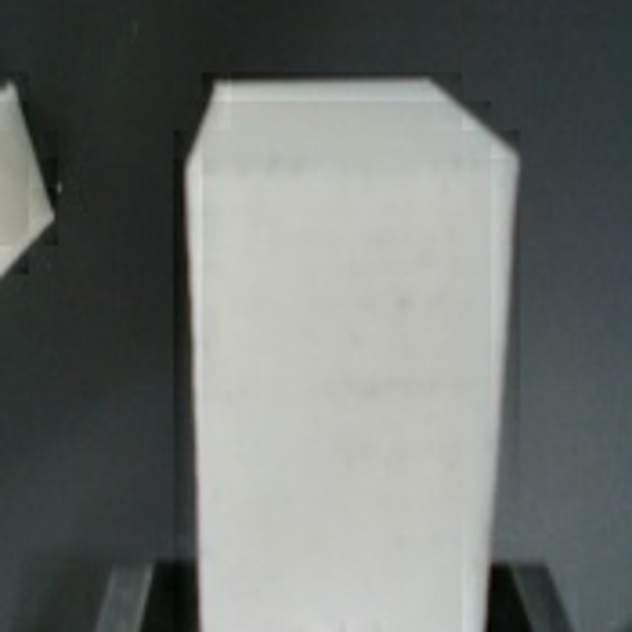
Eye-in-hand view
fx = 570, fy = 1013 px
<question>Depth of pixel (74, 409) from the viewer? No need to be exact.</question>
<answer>15cm.</answer>
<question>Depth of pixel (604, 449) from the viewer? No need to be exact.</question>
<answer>16cm.</answer>
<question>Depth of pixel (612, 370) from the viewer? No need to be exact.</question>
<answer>16cm.</answer>
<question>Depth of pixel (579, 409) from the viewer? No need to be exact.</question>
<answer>16cm.</answer>
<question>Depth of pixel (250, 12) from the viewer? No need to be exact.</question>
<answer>14cm.</answer>
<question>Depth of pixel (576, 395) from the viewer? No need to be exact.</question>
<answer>16cm.</answer>
